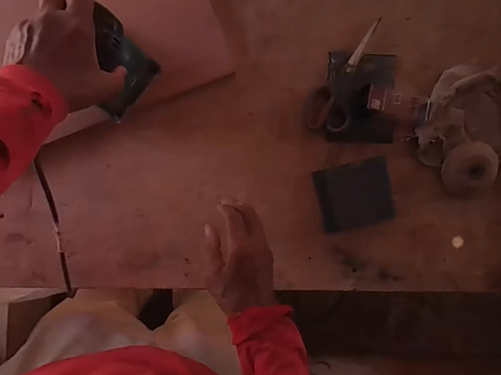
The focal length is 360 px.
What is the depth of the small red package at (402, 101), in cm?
55.0
